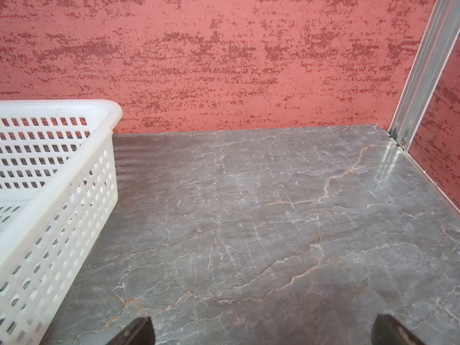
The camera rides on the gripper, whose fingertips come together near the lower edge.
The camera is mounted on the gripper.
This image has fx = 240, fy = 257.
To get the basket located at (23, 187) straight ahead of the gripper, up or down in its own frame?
down
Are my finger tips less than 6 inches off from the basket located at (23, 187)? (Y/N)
N
